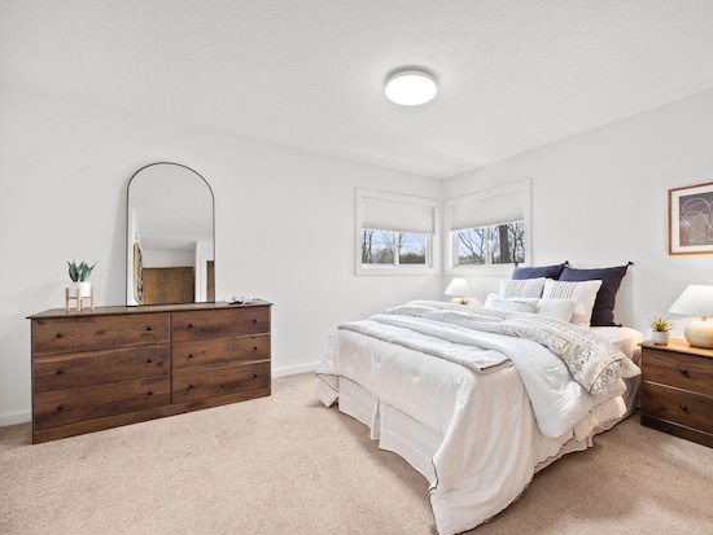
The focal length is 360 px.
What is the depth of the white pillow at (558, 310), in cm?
278.9
